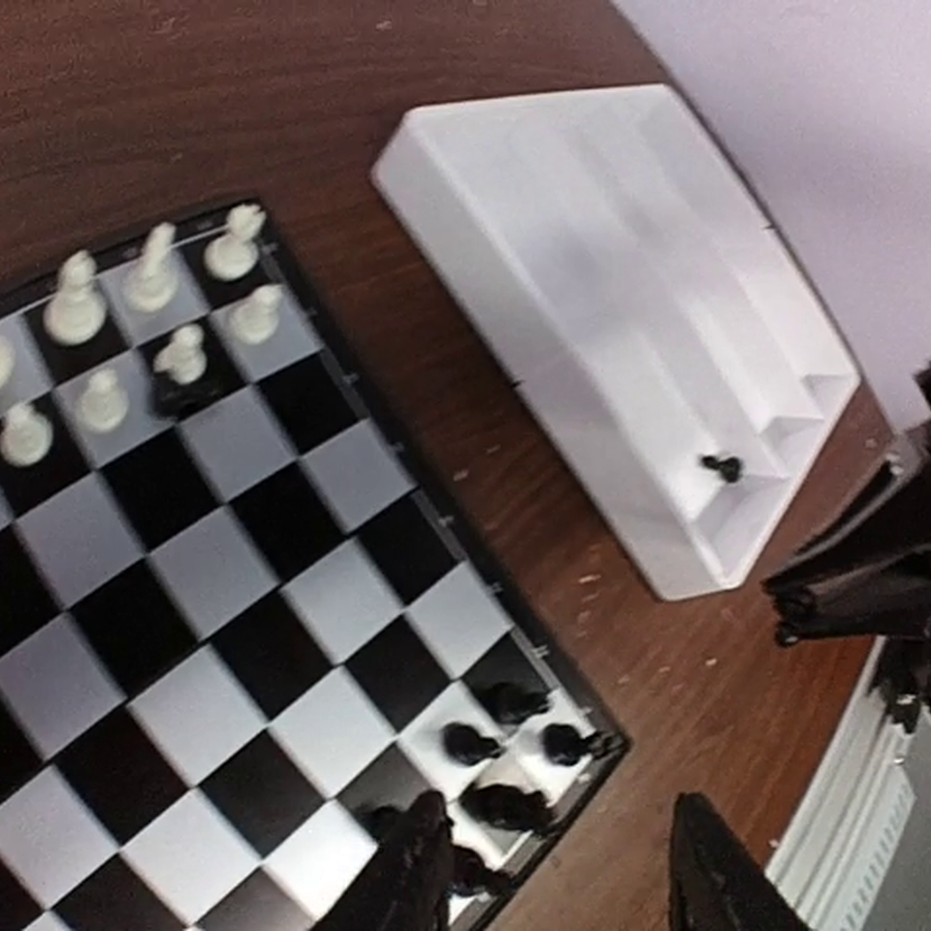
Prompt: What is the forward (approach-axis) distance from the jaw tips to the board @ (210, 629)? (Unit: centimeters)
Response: ~8.1 centimeters.

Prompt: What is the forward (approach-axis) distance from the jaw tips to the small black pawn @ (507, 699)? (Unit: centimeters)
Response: ~11.5 centimeters.

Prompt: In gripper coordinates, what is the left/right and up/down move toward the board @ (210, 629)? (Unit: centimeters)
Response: 10.9 centimeters to the left and 2.8 centimeters down.

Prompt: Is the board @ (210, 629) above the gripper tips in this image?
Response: Yes.

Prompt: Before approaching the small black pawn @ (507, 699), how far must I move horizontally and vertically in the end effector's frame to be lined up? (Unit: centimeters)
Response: 2.0 centimeters to the left and 8.1 centimeters down.

